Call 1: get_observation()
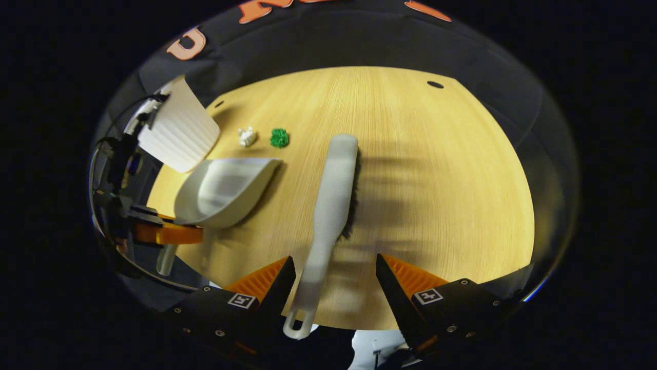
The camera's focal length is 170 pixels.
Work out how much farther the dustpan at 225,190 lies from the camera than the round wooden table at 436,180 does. ~5.6 cm
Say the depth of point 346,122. ~25.1 cm
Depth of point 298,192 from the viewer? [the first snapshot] ~22.1 cm
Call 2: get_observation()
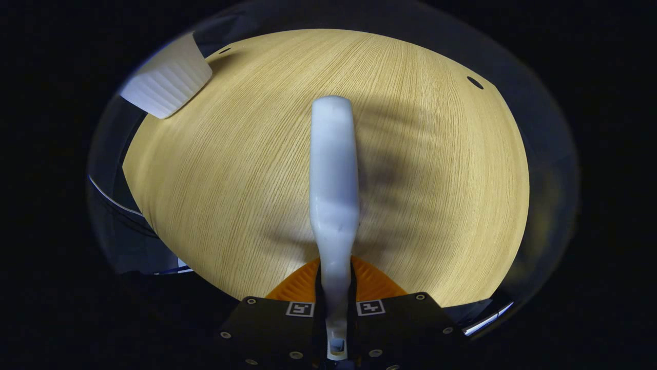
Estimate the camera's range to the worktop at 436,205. ~13.9 cm
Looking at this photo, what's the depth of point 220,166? ~15.9 cm
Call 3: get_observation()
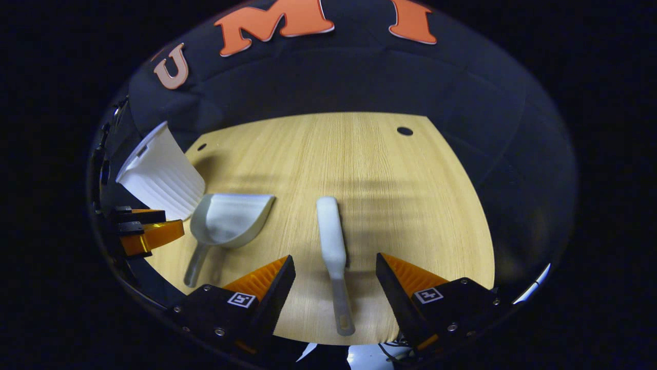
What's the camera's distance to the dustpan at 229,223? ~29.7 cm
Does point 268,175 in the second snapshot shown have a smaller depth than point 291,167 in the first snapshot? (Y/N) Y
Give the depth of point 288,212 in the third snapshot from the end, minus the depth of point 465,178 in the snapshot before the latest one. 7.8 cm
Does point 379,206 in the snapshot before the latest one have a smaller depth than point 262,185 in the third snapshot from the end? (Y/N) Y
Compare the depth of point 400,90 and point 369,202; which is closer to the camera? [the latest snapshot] Point 369,202
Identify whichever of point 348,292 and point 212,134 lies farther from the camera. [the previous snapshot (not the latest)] Point 212,134
